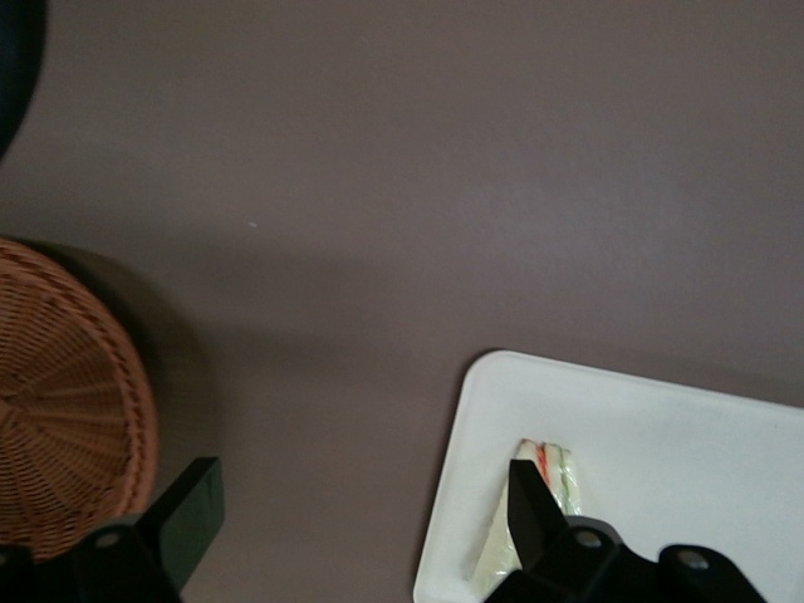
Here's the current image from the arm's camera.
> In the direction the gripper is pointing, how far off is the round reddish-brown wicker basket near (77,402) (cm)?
The round reddish-brown wicker basket near (77,402) is 22.2 cm ahead.
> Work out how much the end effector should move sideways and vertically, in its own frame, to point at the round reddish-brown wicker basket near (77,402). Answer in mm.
To center the round reddish-brown wicker basket near (77,402) on the tool axis, the gripper moves 252 mm left and 61 mm down.
